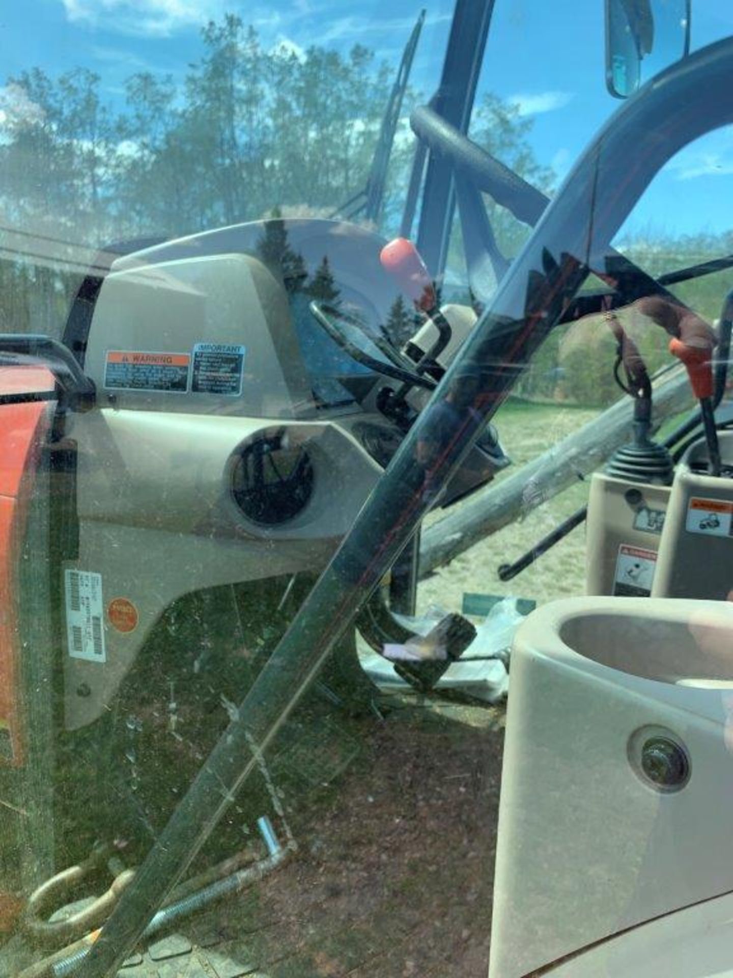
### 0.06 m of clearance, enough for the red control lever located at (410, 272)?
yes

### I want to know how far the orange warning label located at (146, 371) is from the red control lever located at (410, 272). A rough figure will do.
0.3 m

### What would the orange warning label located at (146, 371) measure tip to tip? A rough figure will do.
0.1 m

### For this image, determine the depth of the orange warning label located at (146, 371). A rough figure will do.
1.6 m

